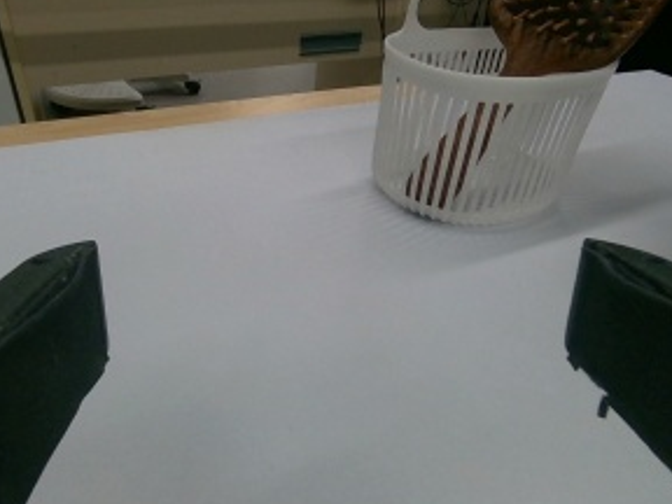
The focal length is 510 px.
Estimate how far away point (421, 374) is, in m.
0.21
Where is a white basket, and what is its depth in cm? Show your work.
Location: (484, 127)
Edges: (385, 48), (580, 137)
Size in the image = √((580 − 385)² + (137 − 48)²) = 214 px
Actual size ≈ 12.1 cm
Distance from the camera = focal length × actual size / size in the image = 510 × 12.1 / 214 = 28.8 cm
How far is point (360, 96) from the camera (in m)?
0.55
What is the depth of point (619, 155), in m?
0.40
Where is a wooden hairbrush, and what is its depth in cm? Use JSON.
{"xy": [589, 5], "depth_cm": 26.8}
